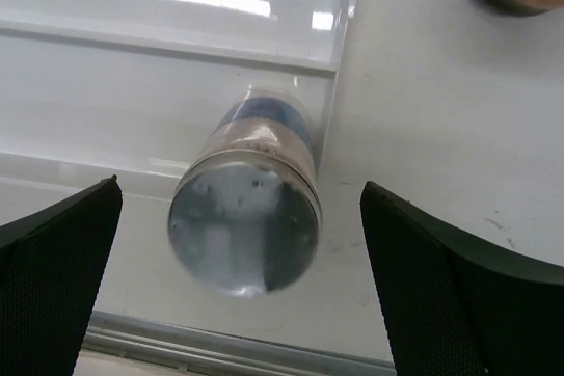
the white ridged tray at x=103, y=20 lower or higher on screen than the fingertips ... higher
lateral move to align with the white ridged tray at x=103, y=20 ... left: 0.10 m
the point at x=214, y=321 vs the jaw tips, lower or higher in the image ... lower
